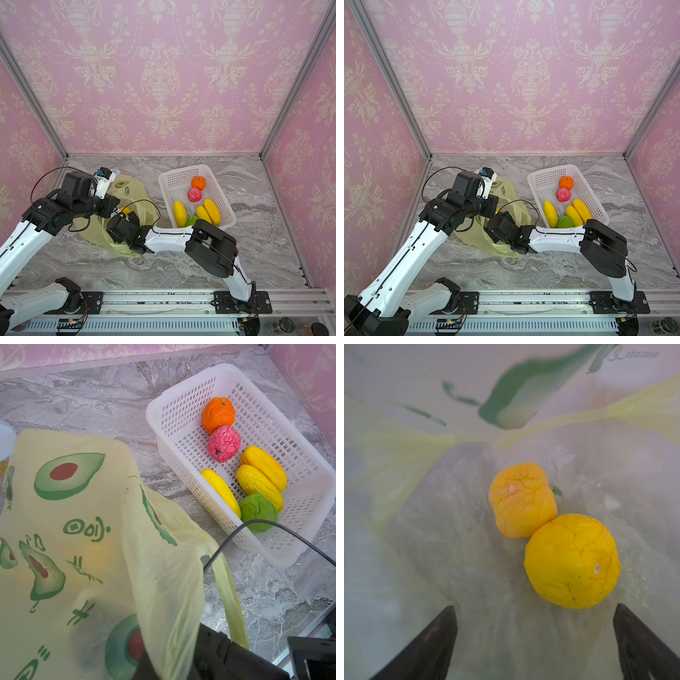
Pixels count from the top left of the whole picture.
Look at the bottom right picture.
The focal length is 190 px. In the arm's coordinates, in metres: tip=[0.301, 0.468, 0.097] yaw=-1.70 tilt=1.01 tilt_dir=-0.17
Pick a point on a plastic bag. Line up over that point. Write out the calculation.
Plastic bag: pixel (379, 548)
Spot straight below the gripper: (526, 620)
Error right in the picture ≈ -0.142 m
Error up in the picture ≈ 0.058 m
Picture right, in the arm's axes = (cos(yaw), sin(yaw)) = (cos(-1.70), sin(-1.70)) = (-0.129, -0.992)
Picture up, in the arm's axes = (-sin(yaw), cos(yaw)) = (0.992, -0.129)
Move = error right * picture right + error up * picture up = -0.142 * (-0.129, -0.992) + 0.058 * (0.992, -0.129) = (0.076, 0.133) m
Goal = tip + move = (0.301, 0.468) + (0.076, 0.133) = (0.377, 0.601) m
Length of the move = sqrt(0.076^2 + 0.133^2) = 0.153 m
Lined up already (within 0.02 m)? 0.153 >= 0.02, so no
